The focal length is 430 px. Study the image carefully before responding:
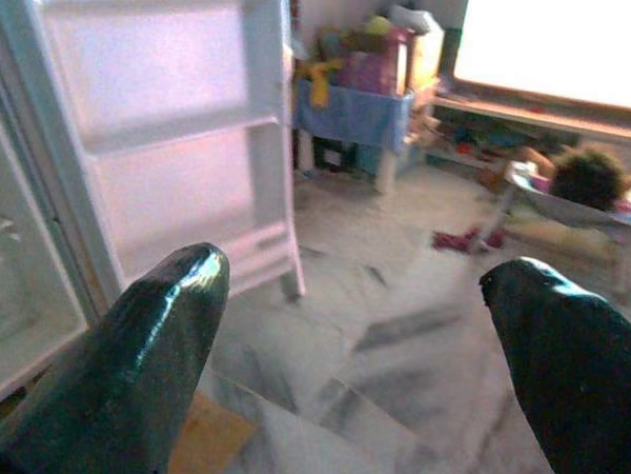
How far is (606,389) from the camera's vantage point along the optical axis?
0.06 metres

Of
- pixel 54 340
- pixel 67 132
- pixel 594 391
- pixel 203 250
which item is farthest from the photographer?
pixel 54 340

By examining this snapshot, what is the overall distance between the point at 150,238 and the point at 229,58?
37.1 cm

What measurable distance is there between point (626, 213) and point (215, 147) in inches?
39.60

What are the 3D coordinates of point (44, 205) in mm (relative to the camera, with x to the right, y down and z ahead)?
(-408, -47, 642)

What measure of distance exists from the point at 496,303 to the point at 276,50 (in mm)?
784

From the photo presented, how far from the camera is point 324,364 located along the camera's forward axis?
1050 mm

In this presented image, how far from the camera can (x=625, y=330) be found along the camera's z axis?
0.07m

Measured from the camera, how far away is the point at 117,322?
0.220 feet

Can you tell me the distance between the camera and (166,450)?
7.3 cm

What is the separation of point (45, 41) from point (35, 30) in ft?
0.06

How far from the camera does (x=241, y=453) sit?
0.86 meters

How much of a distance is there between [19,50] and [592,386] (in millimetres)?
691

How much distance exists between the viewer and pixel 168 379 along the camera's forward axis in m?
0.07

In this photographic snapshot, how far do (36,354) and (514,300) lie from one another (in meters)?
0.80

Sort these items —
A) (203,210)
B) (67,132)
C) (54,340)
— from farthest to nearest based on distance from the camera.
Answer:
1. (203,210)
2. (54,340)
3. (67,132)

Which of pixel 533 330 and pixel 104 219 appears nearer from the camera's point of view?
pixel 533 330

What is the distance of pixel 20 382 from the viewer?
26.83 inches

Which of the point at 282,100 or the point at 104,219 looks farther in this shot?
the point at 282,100

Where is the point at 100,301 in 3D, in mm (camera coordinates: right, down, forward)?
(-394, 119, 780)

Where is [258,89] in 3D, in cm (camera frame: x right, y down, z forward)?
(-11.2, -28.8, 83.1)

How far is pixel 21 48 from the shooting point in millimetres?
544

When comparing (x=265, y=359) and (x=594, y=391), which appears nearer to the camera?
(x=594, y=391)
